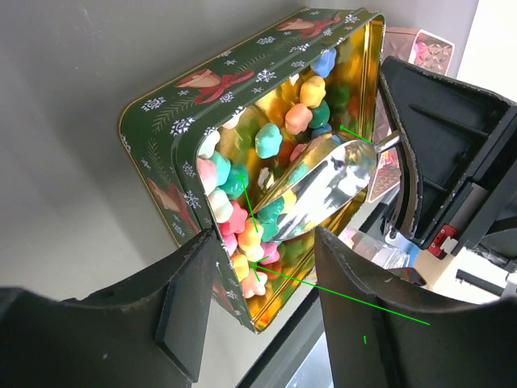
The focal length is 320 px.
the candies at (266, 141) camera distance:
20.4 cm
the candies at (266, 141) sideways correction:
Right by 0.1 cm
